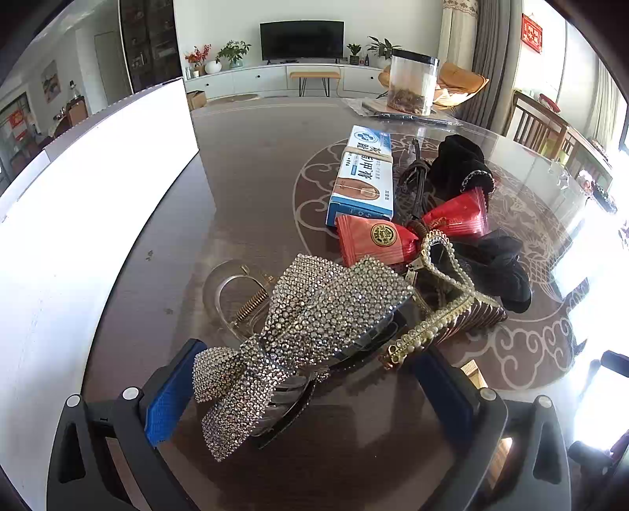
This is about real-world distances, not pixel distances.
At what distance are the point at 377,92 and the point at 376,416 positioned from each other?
2890mm

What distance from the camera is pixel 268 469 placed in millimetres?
82

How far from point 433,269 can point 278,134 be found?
261 mm

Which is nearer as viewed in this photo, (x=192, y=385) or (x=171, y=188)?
(x=192, y=385)

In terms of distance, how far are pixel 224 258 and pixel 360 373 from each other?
109mm

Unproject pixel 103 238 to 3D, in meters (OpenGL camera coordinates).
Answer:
(-0.145, 0.024, -0.124)

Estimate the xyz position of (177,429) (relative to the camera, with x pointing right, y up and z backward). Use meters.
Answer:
(-0.066, -0.079, -0.090)

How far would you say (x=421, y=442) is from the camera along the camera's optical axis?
86 mm

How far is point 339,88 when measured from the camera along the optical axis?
79.84 inches

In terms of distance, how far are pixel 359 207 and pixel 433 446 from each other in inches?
5.64

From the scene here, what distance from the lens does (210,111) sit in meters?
0.379

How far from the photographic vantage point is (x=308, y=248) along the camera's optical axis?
6.17 inches

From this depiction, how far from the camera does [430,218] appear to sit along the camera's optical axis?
137 millimetres

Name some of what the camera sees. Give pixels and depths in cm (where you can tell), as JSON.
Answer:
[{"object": "rhinestone bow hair clip", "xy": [299, 338], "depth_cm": 6.6}, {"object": "black clip", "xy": [507, 271], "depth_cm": 10.3}, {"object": "clear jar", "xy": [413, 83]}, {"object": "clear hair clip", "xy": [236, 291]}, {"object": "large white box", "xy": [91, 220]}]

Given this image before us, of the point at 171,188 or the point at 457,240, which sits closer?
the point at 457,240

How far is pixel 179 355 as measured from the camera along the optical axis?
0.295 feet

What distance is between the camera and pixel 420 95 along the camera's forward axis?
30.4cm

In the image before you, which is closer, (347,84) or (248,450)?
(248,450)
